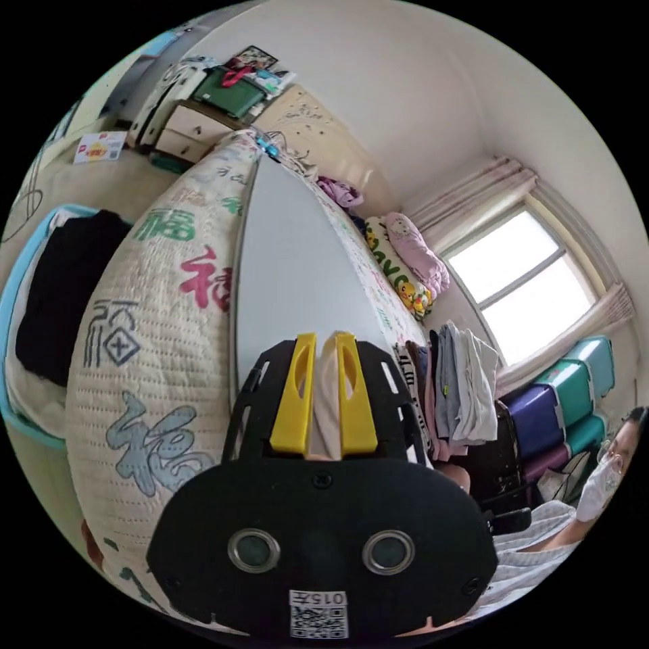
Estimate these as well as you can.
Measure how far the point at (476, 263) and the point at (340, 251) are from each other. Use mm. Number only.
2006

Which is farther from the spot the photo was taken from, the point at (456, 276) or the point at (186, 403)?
point at (456, 276)

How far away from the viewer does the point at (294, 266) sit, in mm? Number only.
364

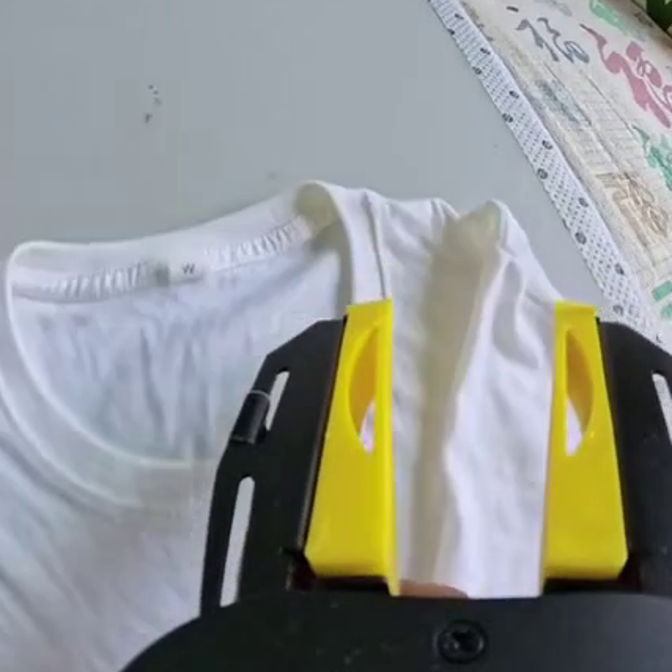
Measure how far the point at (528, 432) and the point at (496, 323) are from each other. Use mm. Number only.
63

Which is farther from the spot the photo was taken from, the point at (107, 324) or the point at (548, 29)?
point at (548, 29)

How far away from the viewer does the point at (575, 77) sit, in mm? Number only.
397

